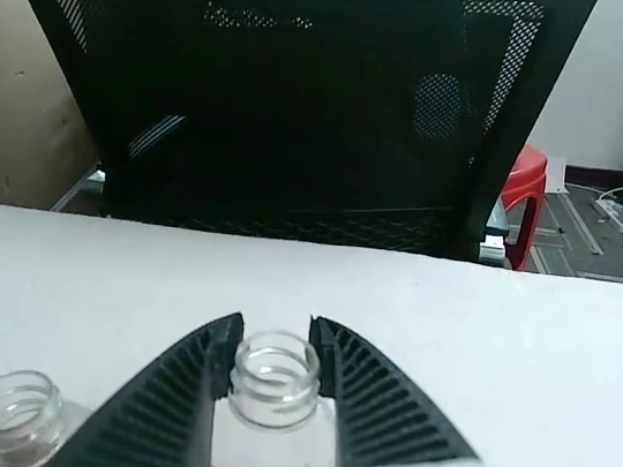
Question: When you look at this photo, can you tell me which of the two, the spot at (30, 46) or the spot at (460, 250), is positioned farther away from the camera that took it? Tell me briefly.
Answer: The spot at (30, 46), I'd say.

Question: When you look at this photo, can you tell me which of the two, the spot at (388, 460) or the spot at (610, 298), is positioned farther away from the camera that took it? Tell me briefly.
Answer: The spot at (610, 298), I'd say.

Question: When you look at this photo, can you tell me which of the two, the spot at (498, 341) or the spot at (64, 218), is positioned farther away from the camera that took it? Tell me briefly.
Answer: The spot at (64, 218), I'd say.

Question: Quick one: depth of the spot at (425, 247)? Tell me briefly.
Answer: Roughly 61.2 cm.

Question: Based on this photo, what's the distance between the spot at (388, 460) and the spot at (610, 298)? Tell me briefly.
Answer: ~33.6 cm

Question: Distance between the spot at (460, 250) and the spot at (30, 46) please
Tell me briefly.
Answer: 92.5 cm or so.

